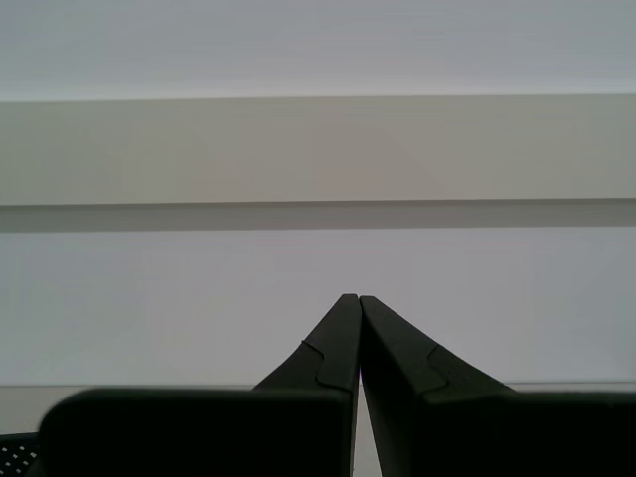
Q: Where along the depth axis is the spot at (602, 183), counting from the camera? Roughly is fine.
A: 46 cm.
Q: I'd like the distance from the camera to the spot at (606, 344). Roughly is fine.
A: 57 cm.
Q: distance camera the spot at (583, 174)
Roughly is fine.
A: 46 cm.
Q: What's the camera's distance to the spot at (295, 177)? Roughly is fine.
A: 45 cm.
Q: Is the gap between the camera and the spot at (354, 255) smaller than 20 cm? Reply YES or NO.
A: NO.
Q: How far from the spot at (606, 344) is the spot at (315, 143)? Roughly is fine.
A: 53 cm.
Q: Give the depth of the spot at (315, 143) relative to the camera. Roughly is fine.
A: 44 cm.
